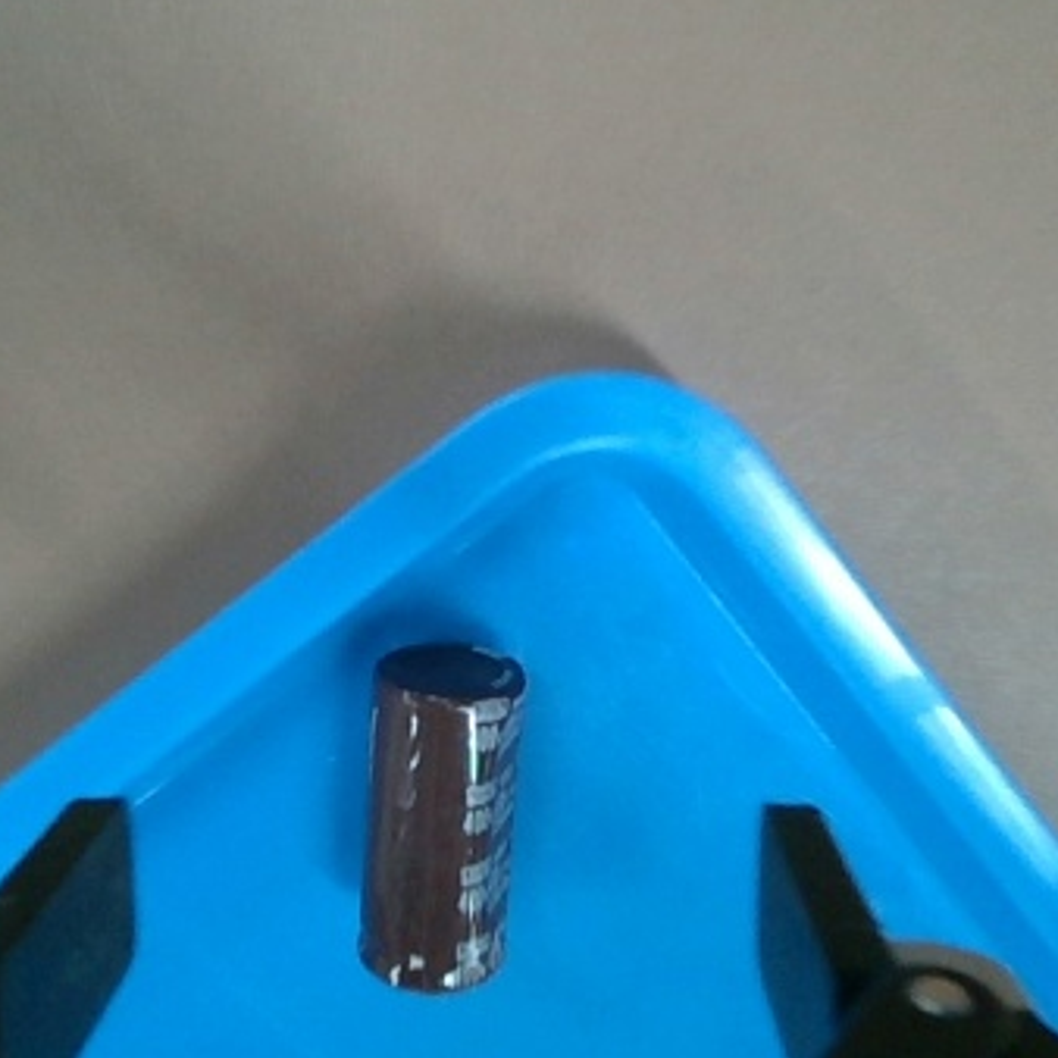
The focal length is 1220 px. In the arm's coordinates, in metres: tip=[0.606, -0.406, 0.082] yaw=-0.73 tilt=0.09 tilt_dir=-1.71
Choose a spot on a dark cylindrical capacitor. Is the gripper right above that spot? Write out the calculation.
Dark cylindrical capacitor: pixel (442, 815)
Where the gripper would land: (447, 713)
Offset right in the picture ≈ -0.002 m
Offset up in the picture ≈ -0.020 m
Picture right, in the arm's axes = (cos(yaw), sin(yaw)) = (cos(-0.73), sin(-0.73)) = (0.745, -0.667)
Picture up, in the arm's axes = (-sin(yaw), cos(yaw)) = (0.667, 0.745)
Move = offset right · picture right + offset up · picture up = -0.002 · (0.745, -0.667) + (-0.020) · (0.667, 0.745) = (-0.015, -0.014) m
Goal = tip + move = (0.606, -0.406) + (-0.015, -0.014) = (0.591, -0.420) m
Length of the move = √((-0.015)² + (-0.014)²) = 0.021 m
Lined up (within 0.02 m)? 0.021 ≥ 0.02, so no
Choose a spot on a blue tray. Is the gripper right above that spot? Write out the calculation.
Blue tray: pixel (636, 427)
Where the gripper would land: (447, 713)
Offset right in the picture ≈ 0.034 m
Offset up in the picture ≈ 0.053 m
Picture right, in the arm's axes = (cos(yaw), sin(yaw)) = (cos(-0.73), sin(-0.73)) = (0.745, -0.667)
Picture up, in the arm's axes = (-sin(yaw), cos(yaw)) = (0.667, 0.745)
Move = offset right · picture right + offset up · picture up = 0.034 · (0.745, -0.667) + 0.053 · (0.667, 0.745) = (0.061, 0.017) m
Goal = tip + move = (0.606, -0.406) + (0.061, 0.017) = (0.667, -0.389) m
Length of the move = √(0.061² + 0.017²) = 0.063 m
Lined up (within 0.02 m)? 0.063 ≥ 0.02, so no
